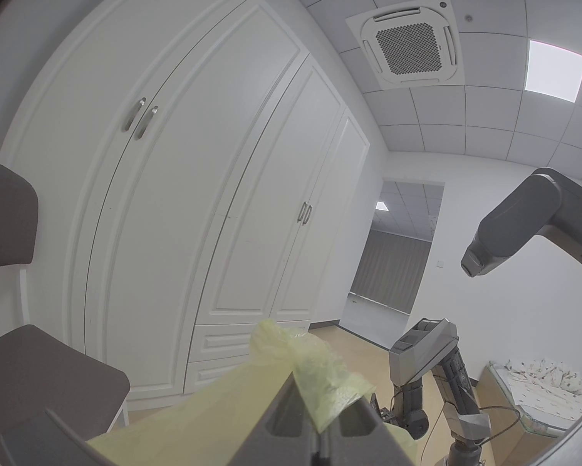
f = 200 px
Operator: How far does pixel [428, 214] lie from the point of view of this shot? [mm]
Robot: 4301 mm
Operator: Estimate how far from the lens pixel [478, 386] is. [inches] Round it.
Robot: 47 in
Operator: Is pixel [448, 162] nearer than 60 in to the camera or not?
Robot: no
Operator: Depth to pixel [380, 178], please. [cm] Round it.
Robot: 290 cm
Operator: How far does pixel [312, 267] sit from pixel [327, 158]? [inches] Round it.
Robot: 25 in
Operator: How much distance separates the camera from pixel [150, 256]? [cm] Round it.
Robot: 58 cm
